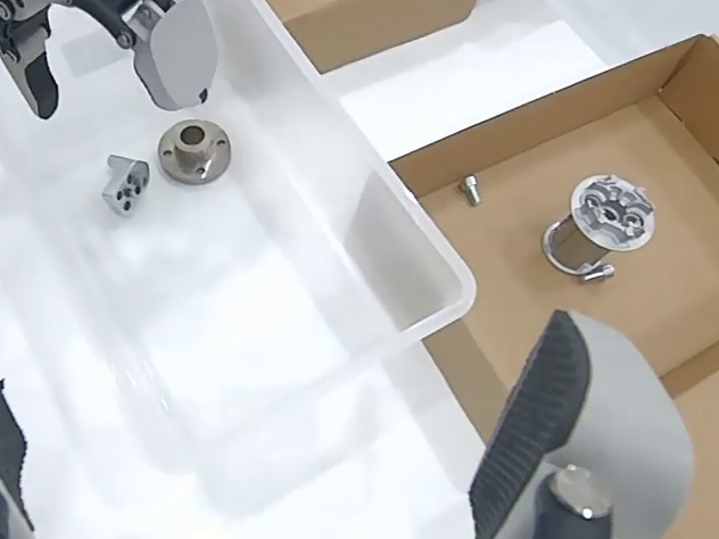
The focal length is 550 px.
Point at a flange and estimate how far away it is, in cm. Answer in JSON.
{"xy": [196, 152], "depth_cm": 40.2}
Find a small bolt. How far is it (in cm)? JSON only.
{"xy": [472, 188], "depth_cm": 42.2}
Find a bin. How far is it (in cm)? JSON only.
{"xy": [414, 231], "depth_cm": 32.7}
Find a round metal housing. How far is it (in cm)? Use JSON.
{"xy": [602, 223], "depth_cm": 36.7}
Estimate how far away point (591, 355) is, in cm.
8.7
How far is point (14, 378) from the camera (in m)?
0.36
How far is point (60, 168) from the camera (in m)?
0.41
